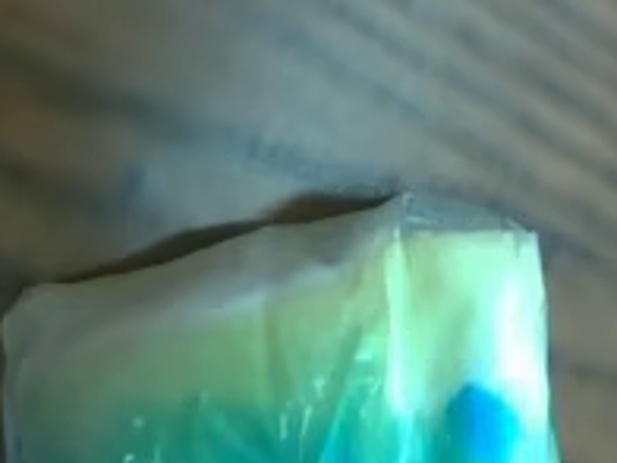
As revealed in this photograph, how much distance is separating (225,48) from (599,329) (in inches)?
2.10

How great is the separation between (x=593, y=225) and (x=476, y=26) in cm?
2.6

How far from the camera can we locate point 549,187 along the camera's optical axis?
11.8 centimetres

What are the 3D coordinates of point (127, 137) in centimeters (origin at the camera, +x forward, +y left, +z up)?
(10.6, 1.9, 1.0)

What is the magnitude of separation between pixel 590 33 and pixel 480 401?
45 mm

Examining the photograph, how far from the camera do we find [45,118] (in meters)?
0.104

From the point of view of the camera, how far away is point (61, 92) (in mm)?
105

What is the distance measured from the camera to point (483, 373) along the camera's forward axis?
0.100 metres

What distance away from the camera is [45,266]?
105mm

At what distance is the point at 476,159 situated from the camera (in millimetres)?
116

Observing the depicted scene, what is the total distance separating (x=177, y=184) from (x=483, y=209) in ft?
0.112

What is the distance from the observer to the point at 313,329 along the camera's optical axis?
95mm

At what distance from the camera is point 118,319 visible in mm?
94

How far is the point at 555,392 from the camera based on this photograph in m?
0.120

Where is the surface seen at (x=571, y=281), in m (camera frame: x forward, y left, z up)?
(0.120, -0.030, -0.006)

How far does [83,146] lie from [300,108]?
0.023 metres

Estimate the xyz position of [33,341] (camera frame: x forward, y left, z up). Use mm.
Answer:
(97, 27, -11)
